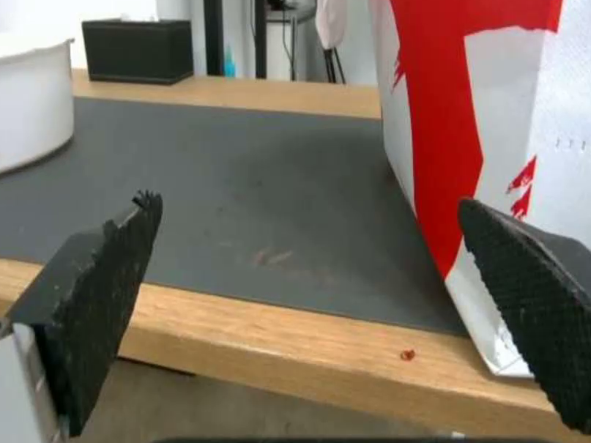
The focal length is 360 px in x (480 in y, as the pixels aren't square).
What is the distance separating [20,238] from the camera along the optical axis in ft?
0.958

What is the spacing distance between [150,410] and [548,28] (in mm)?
1215

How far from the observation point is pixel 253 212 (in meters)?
0.340

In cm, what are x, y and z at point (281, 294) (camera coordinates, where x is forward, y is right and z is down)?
(25.8, -1.1, 3.9)

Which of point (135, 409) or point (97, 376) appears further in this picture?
point (135, 409)

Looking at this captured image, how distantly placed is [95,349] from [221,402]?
1.150 m

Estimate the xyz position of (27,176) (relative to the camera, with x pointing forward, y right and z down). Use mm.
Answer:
(379, -297, -38)

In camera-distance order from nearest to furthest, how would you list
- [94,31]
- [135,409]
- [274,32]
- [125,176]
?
[125,176] < [94,31] < [135,409] < [274,32]

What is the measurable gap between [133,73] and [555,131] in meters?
0.780

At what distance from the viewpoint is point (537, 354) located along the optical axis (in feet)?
0.301

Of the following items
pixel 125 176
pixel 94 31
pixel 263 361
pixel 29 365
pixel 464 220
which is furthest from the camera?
pixel 94 31

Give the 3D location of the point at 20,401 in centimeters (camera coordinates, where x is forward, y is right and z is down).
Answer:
(6.2, -4.9, 2.4)

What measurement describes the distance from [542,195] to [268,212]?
0.218 meters

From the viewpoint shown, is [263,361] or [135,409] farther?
[135,409]

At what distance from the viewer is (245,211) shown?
33.9 cm

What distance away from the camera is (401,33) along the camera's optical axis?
0.785ft

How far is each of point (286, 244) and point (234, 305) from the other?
0.231ft

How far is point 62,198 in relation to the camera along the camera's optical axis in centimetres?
34.6

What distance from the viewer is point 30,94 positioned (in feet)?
1.195

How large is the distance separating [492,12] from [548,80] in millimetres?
36

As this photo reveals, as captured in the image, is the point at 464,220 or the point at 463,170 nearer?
the point at 464,220

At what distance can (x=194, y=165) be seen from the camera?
41.9 cm

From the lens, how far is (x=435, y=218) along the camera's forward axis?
240 millimetres
